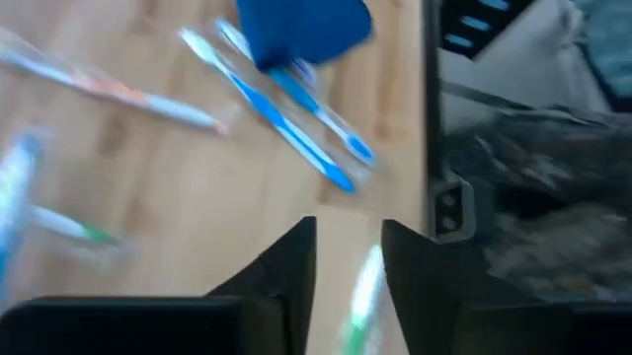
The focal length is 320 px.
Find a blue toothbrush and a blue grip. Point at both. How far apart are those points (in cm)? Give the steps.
Blue toothbrush: pixel (301, 142), depth ~ 26.8 cm
Blue grip: pixel (281, 77), depth ~ 27.8 cm
Difference in the image plane ~ 6.1 cm
Depth difference = 27.8 - 26.8 = 1.0 cm
Distance = sqrt(difference in the image plane**2 + depth difference**2) = sqrt(6.1**2 + 1.0**2) = 6.2 cm
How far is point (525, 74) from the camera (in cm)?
176.5
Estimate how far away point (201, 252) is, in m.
0.219
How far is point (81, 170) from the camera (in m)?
0.216
